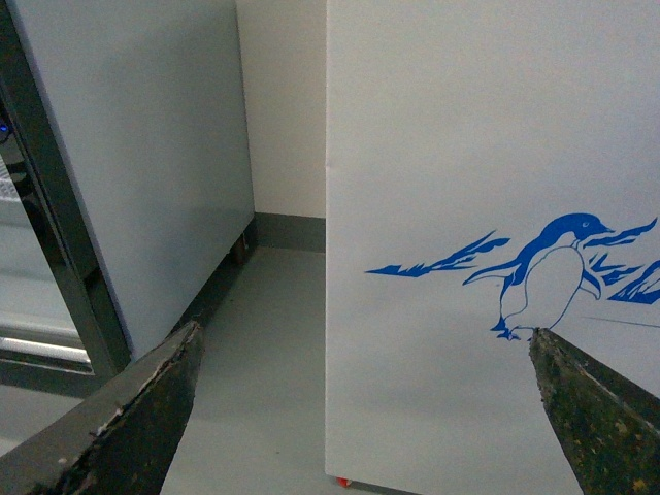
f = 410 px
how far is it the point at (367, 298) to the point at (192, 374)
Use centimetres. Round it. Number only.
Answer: 30
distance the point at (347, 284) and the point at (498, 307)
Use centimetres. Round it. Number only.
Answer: 14
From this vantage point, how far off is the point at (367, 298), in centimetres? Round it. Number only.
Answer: 38
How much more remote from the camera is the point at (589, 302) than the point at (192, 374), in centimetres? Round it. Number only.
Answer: 25
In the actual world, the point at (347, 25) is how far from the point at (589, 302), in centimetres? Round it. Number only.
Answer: 29
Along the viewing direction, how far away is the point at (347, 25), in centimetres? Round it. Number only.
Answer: 26
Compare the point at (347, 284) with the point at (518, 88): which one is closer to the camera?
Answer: point at (518, 88)
